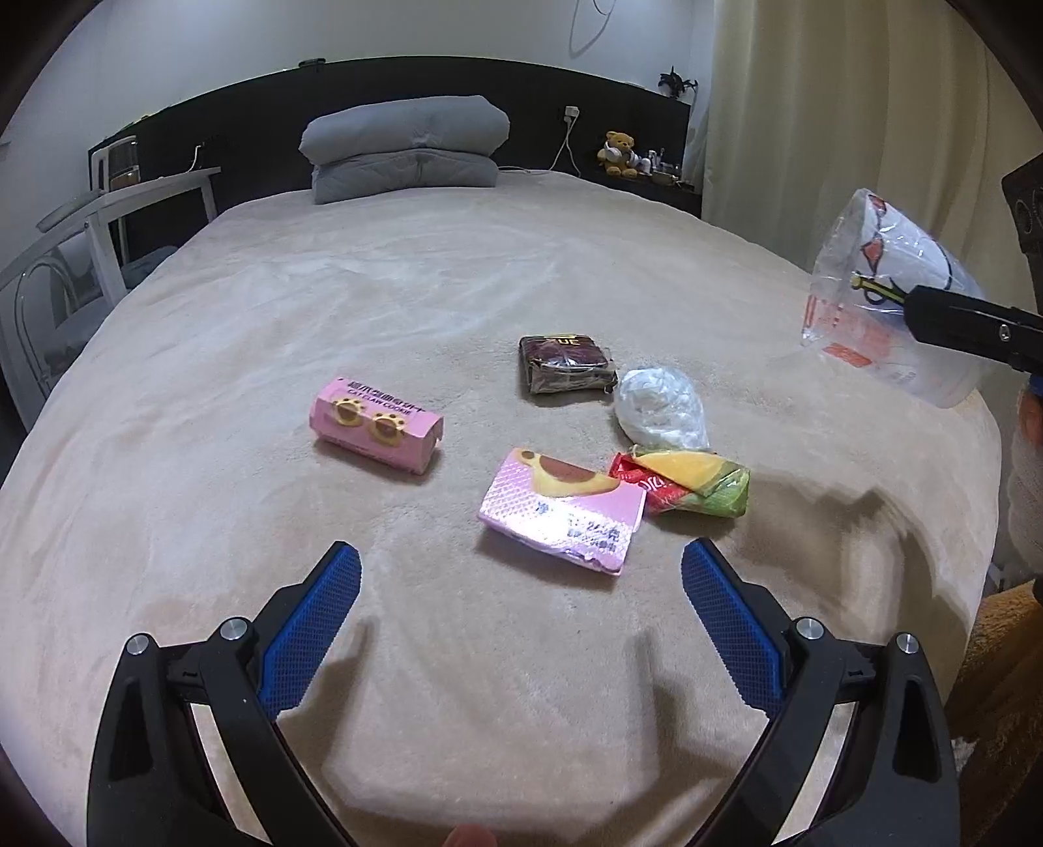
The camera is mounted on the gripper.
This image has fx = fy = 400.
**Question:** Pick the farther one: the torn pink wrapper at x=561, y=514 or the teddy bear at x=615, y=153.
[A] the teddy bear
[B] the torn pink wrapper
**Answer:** A

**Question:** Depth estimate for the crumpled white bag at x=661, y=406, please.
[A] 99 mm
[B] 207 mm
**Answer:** B

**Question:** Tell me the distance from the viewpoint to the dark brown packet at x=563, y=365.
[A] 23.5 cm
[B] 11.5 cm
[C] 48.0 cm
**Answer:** A

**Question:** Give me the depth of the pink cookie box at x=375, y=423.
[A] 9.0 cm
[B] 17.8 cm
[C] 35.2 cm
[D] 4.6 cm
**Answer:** B

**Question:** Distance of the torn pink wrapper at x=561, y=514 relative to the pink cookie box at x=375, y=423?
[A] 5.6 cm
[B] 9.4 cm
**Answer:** B

